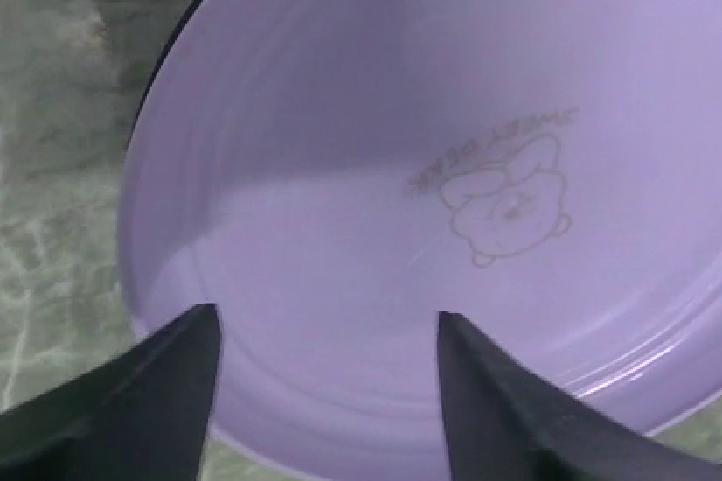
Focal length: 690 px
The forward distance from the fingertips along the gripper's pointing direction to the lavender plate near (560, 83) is 58 millimetres.
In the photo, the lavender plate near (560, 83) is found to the right of the gripper.
